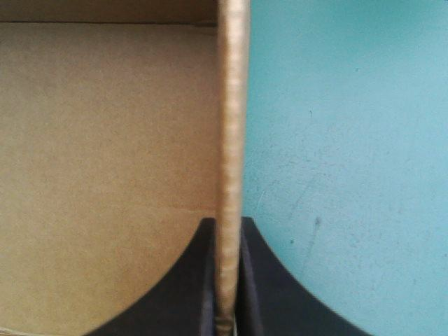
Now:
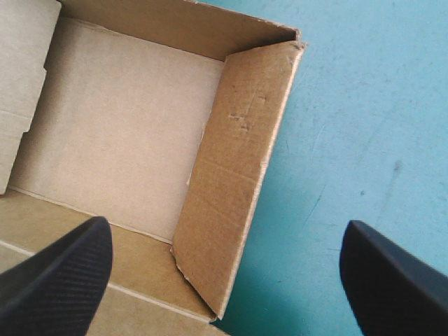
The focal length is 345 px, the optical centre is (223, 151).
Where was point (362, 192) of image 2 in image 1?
[292, 241]
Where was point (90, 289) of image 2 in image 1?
on the gripper
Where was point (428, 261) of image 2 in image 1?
[346, 297]
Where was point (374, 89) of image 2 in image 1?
[299, 166]
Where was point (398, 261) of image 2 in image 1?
on the gripper
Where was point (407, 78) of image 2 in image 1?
[322, 159]
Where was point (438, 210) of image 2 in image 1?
[350, 255]
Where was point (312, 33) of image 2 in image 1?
[256, 129]
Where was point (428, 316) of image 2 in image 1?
on the gripper
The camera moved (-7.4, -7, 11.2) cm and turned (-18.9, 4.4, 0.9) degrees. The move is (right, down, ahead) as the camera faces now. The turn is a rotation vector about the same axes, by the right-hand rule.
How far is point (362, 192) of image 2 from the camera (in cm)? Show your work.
Same point in image 1: (292, 241)
Lens distortion: small
With the camera's turn undone = (292, 241) rotated by (18.9, -4.4, -0.9) degrees = (263, 124)
Shift in x = 263 - 362 = -99 px
Pixels from centre = 263 - 223 = 40 px
Depth = (focal length * move right - pixels from centre * move ahead) / shift = (345 * (-7.4) - 40 * 11.2) / (-99) = (-2553 - 448) / (-99) = -3001 / (-99) = 30.3 cm
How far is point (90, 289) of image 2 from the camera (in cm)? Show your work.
Same point in image 1: it moves with the camera, so can't triangulate
Depth ≈ 10.5 cm
